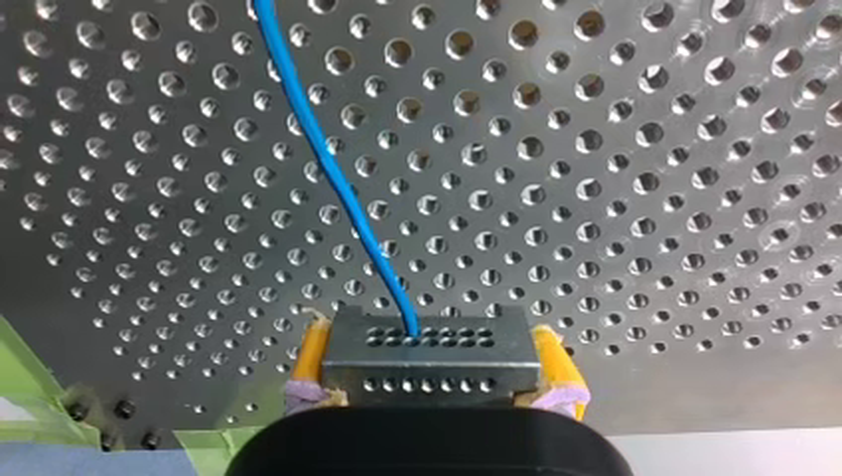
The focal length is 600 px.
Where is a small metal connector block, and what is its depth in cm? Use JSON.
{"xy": [469, 363], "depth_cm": 11.1}
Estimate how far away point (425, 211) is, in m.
0.236
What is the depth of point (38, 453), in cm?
48.1
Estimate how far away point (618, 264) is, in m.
0.244
